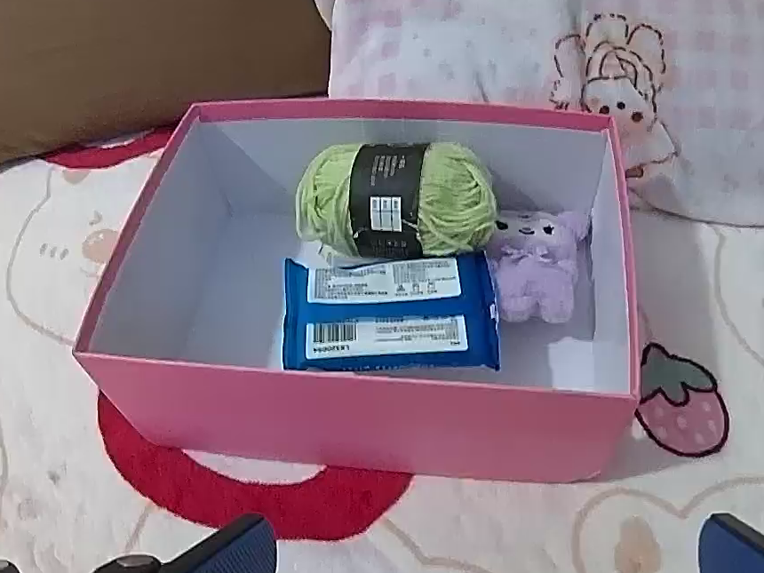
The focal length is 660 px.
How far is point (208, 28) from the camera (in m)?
0.463
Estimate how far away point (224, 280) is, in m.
0.454
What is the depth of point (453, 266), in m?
0.401
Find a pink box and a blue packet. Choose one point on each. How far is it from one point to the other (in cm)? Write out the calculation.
Pink box: at (179, 340), depth: about 41.8 cm
Blue packet: at (416, 312), depth: about 38.2 cm
Offset across the image: about 16.8 cm
Depth offset = 41.8 - 38.2 = 3.6 cm
Straight-line distance = sqrt(offset across the image^2 + depth offset^2) = sqrt(16.8^2 + 3.6^2) = 17.2 cm
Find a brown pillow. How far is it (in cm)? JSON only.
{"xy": [20, 27], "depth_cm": 43.3}
